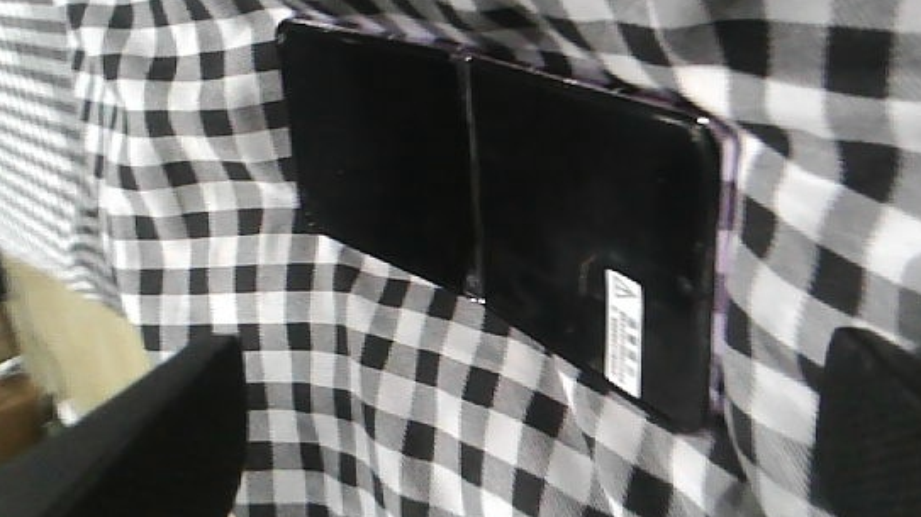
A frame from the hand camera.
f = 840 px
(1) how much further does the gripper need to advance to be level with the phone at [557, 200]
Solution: 7.7 cm
